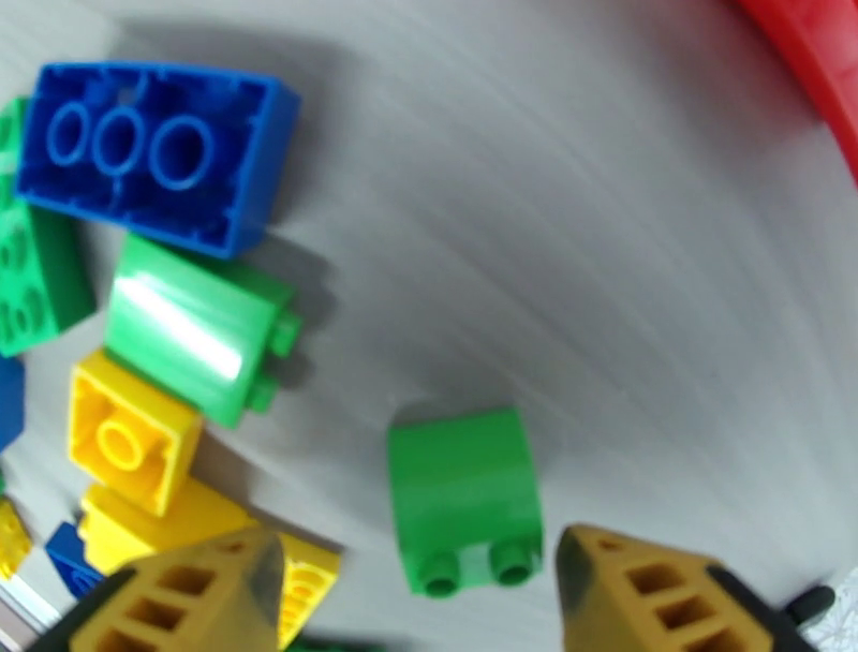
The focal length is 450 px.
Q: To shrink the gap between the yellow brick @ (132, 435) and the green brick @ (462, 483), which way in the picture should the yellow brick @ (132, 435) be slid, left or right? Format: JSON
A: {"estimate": "right"}
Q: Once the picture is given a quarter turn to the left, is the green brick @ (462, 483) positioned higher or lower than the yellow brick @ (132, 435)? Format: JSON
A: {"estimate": "higher"}
